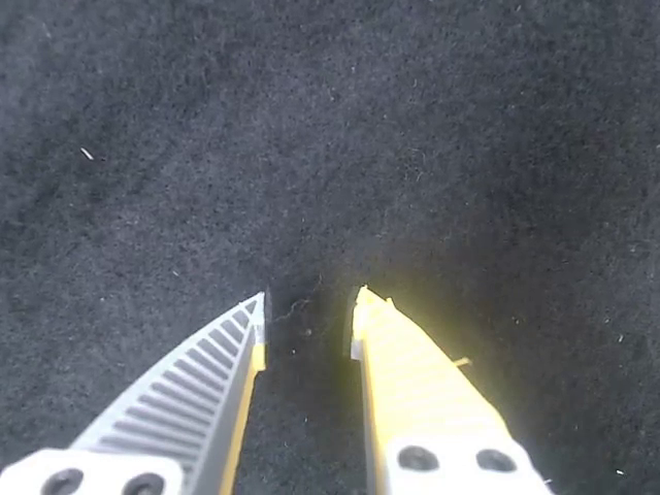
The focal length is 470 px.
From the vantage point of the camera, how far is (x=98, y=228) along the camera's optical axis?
0.13 meters

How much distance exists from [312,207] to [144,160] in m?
0.05

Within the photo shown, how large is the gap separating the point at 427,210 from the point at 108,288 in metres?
0.09

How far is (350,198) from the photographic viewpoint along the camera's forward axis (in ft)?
0.44

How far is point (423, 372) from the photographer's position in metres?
0.10

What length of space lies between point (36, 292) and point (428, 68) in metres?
0.12

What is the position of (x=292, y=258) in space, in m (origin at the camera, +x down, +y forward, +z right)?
(0.005, 0.136, -0.008)

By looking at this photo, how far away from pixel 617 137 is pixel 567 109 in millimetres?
18

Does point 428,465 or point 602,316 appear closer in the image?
point 428,465

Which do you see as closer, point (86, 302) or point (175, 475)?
point (175, 475)

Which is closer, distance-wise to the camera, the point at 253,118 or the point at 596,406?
the point at 253,118

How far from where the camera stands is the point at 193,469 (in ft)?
0.24

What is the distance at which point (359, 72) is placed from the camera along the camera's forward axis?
0.13m

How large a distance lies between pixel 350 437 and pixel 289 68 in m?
0.11

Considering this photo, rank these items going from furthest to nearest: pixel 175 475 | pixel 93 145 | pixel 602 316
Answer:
1. pixel 602 316
2. pixel 93 145
3. pixel 175 475

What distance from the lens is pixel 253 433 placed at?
14.4 cm

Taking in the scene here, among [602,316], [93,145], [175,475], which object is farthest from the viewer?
[602,316]

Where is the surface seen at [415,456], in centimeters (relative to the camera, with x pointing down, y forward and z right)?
(3.4, 7.5, 1.5)

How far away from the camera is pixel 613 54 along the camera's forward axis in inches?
5.26

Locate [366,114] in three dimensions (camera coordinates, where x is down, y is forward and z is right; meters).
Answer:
(-0.035, 0.131, 0.013)

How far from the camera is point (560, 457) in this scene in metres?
0.15

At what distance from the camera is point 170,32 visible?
0.398 feet

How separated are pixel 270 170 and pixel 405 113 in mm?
41
